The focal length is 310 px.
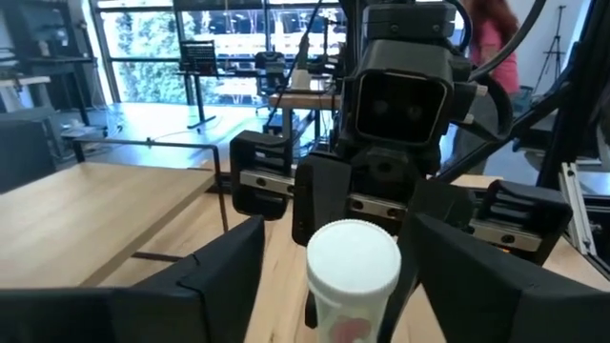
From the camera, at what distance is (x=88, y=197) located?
31.7cm

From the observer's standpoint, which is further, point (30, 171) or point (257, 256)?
point (30, 171)

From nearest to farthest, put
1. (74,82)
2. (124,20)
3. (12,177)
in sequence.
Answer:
(12,177), (74,82), (124,20)

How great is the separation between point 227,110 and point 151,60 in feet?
4.419

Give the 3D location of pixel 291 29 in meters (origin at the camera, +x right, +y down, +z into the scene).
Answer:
(-0.218, -1.866, 3.945)

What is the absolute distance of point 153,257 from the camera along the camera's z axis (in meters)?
0.458

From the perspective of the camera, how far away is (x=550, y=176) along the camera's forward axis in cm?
53.3

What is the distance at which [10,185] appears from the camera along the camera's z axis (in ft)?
8.281

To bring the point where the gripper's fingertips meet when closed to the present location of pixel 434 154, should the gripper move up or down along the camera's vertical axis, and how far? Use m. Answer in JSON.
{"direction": "up", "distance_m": 0.030}

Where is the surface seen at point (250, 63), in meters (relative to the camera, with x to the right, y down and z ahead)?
(-0.750, -1.437, 3.983)

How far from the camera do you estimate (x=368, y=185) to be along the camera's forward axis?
0.597 feet

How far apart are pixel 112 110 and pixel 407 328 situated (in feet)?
16.352

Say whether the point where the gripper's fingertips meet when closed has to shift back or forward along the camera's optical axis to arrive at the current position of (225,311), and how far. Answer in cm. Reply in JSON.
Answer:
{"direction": "back", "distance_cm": 4.6}

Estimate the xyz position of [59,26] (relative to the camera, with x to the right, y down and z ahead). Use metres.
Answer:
(-2.714, -1.619, 3.335)

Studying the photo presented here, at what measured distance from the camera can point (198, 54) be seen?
3964 millimetres

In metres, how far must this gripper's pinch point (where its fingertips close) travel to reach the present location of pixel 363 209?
0.071

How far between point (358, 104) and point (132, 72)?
5207 mm

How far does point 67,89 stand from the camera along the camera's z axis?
349.6 centimetres

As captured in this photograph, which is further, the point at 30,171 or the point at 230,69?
the point at 230,69

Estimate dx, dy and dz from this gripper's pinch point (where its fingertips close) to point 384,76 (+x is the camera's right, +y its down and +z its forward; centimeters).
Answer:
(2.9, -6.9, 4.8)

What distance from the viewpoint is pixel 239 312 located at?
0.072 meters

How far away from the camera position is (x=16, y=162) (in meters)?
2.551

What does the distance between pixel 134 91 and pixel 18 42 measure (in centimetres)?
156.9

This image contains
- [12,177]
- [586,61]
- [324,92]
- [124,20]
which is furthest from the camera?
[124,20]

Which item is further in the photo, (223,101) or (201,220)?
(223,101)

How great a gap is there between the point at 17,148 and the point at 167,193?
3175mm

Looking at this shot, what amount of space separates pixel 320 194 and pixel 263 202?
0.061 meters
